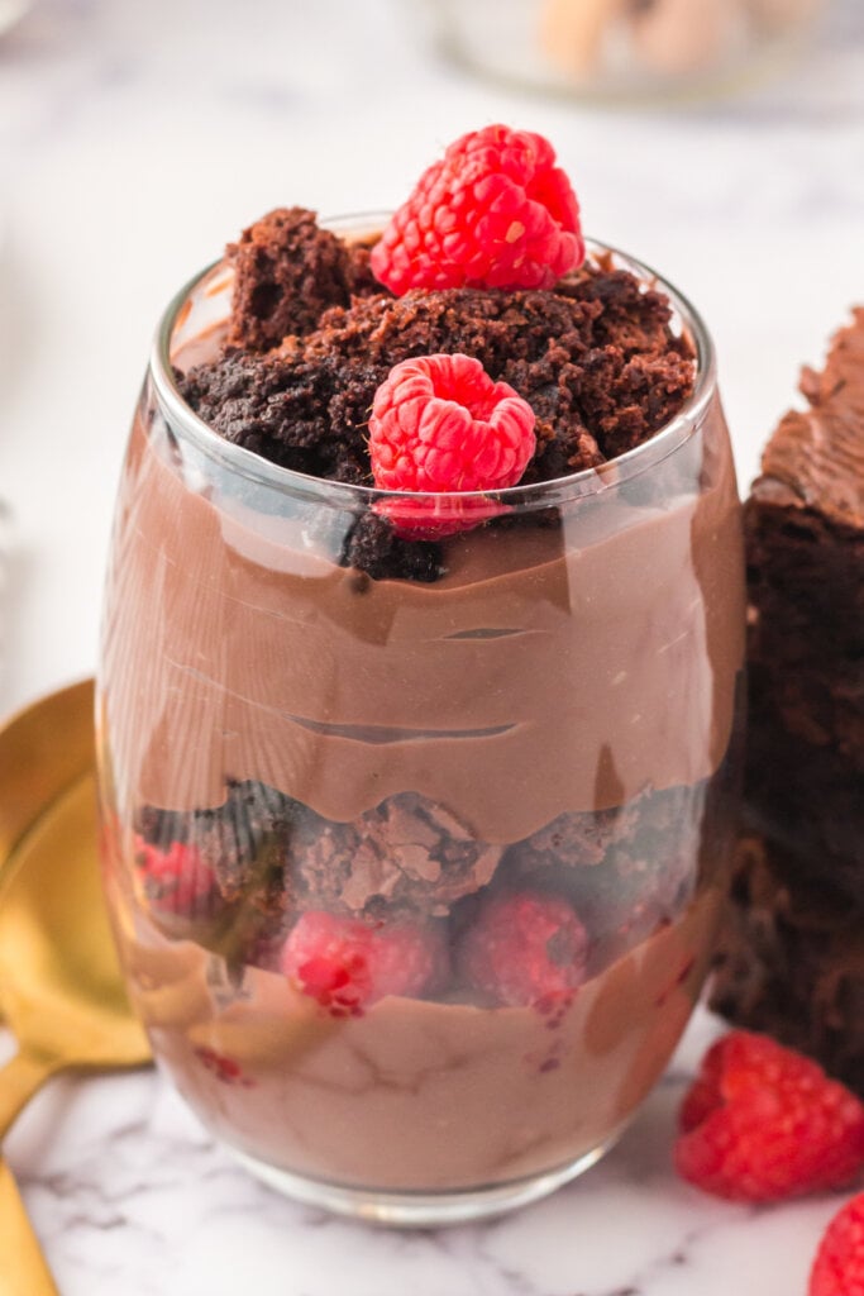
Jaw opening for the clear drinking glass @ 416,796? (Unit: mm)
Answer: 70 millimeters
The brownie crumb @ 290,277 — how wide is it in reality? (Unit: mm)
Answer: 17 millimeters
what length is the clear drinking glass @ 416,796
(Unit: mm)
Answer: 113 millimeters
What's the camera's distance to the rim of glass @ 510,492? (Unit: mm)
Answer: 280 millimeters
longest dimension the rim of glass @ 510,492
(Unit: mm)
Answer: 59 millimeters
